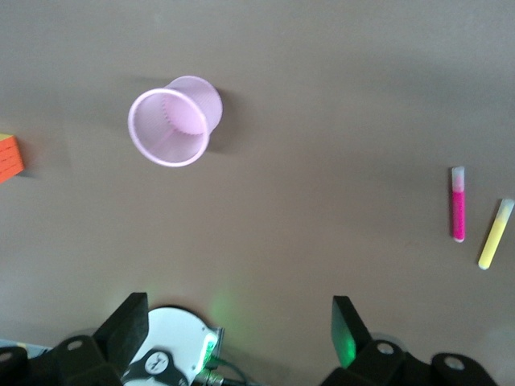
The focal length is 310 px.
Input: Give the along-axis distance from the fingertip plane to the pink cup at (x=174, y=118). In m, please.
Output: 0.284 m
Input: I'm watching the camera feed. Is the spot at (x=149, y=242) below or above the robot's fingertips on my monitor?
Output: above
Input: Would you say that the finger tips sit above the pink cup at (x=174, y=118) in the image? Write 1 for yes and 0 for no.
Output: 0
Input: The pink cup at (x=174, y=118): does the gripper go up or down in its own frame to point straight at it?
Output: up
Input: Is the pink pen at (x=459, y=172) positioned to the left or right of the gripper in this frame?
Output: right
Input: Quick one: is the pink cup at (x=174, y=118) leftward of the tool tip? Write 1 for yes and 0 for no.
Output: 1
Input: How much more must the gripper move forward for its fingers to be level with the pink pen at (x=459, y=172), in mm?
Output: 282 mm
